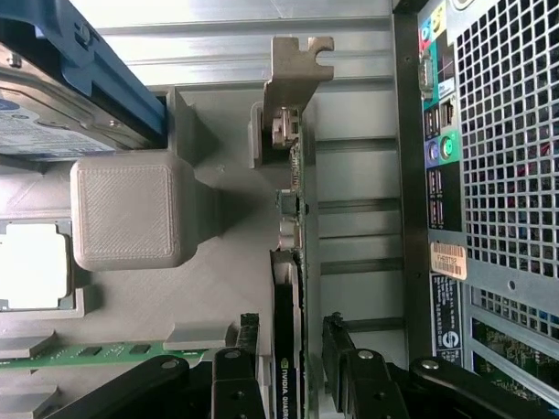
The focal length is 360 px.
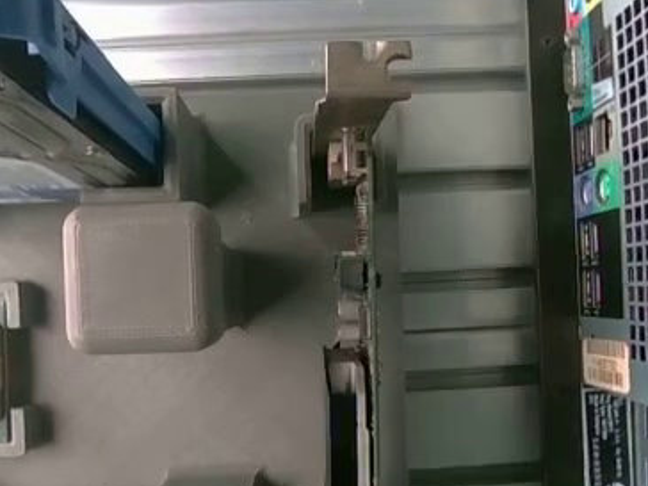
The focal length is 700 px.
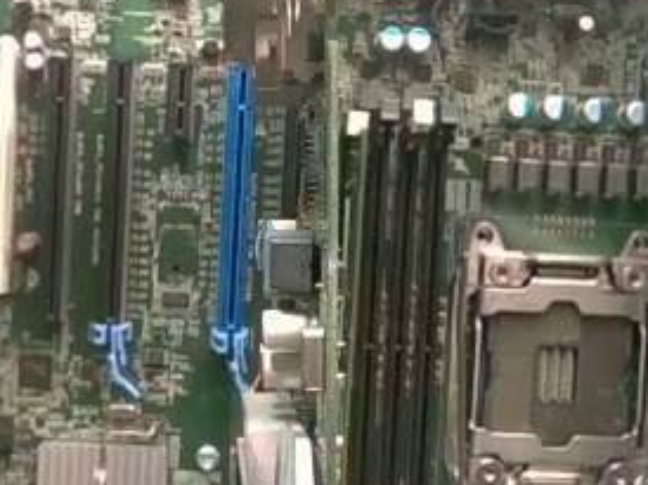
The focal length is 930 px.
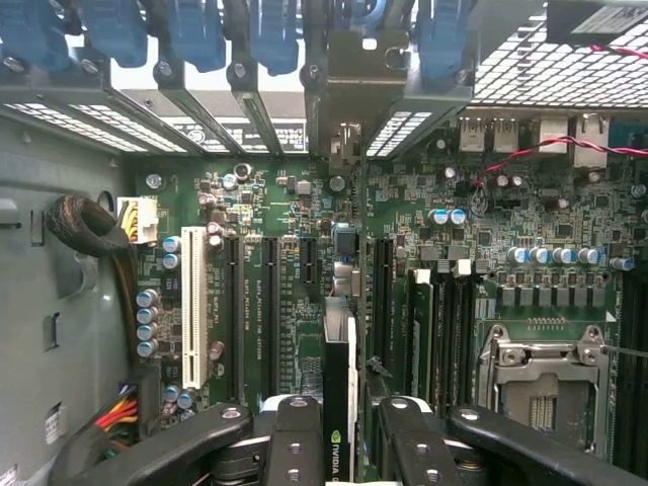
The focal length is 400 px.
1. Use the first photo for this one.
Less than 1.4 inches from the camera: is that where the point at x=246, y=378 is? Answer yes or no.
no
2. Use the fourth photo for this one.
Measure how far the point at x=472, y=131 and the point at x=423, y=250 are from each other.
2.6 inches
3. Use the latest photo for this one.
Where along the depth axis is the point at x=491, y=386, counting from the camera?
8.2 inches
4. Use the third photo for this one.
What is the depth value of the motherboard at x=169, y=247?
12.6 inches
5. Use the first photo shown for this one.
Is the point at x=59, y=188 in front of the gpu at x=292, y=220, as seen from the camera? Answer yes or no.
no
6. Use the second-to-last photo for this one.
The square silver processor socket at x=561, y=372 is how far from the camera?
13.2 inches
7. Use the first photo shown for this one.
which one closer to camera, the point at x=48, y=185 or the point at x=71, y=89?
the point at x=71, y=89
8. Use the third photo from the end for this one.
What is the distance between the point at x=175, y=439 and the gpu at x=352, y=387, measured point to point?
4.1 inches
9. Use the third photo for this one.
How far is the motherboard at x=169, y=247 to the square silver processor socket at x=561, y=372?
5.7 inches
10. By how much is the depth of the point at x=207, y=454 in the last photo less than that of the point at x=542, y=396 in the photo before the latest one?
9.6 inches
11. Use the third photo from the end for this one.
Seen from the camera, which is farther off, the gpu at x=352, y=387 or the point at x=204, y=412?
the point at x=204, y=412
